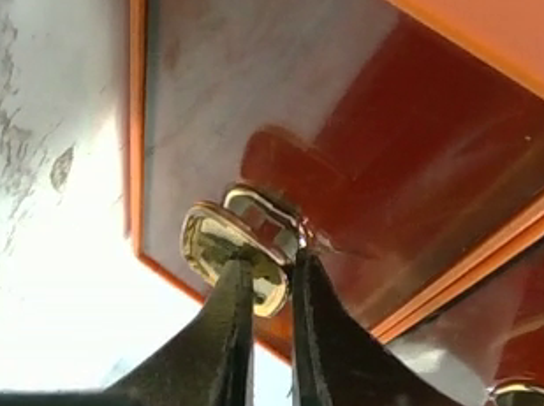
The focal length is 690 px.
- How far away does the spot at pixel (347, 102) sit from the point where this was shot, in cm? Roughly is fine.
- Roughly 10 centimeters.
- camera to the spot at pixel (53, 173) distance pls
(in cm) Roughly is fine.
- Roughly 14 centimeters.
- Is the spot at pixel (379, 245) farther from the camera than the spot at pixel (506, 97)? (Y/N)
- Y.
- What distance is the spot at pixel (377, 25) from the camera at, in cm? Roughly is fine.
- Roughly 9 centimeters.
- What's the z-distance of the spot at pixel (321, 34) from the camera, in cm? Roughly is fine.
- Roughly 9 centimeters.
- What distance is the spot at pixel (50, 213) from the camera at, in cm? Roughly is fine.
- Roughly 15 centimeters.
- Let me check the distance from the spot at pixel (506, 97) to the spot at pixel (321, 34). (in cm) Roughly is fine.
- Roughly 3 centimeters.
